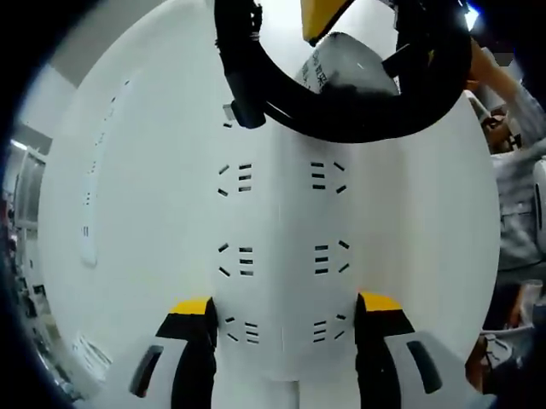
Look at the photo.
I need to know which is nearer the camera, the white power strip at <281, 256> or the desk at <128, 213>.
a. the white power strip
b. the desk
a
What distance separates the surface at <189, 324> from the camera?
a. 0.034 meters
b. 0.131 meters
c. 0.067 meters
c
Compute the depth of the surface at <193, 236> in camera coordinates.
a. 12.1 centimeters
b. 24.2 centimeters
a
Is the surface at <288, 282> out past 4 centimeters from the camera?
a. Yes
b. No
a
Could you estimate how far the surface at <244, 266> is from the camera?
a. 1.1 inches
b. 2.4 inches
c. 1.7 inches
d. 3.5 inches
d
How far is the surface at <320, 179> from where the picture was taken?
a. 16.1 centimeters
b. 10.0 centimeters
b
